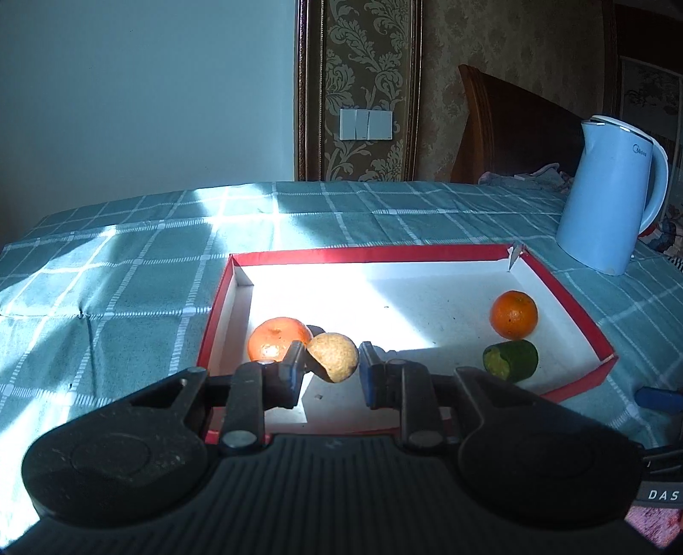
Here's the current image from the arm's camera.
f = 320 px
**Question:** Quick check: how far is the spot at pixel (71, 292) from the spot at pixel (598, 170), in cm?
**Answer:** 72.0 centimetres

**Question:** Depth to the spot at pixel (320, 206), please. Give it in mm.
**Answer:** 500 millimetres

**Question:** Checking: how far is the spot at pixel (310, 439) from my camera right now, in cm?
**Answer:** 6.1 centimetres

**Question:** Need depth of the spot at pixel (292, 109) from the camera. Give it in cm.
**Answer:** 73.5 centimetres

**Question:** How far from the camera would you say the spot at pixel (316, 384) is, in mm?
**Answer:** 208 millimetres

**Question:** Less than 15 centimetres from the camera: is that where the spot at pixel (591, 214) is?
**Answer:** Nope

